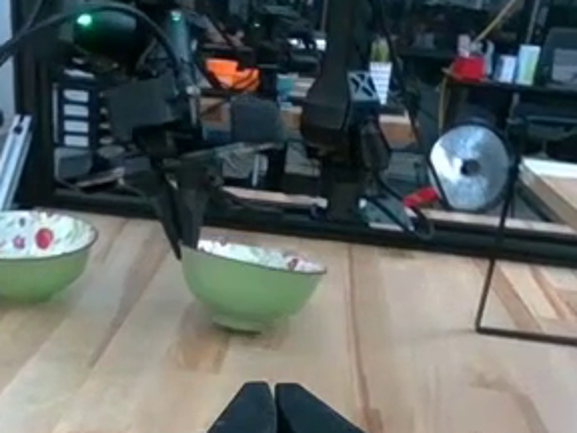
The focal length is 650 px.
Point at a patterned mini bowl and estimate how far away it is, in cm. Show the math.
Position in the image: (253, 281)
Edge pixels: (185, 278), (309, 298)
Size in the image = √((309 - 185)² + (298 - 278)²) = 126 px
True size ≈ 9.6 cm
Distance = focal length × true size / size in the image = 650 × 9.6 / 126 = 49.5 cm
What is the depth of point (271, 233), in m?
0.76
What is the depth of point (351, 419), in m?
0.42
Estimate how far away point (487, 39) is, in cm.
336.5
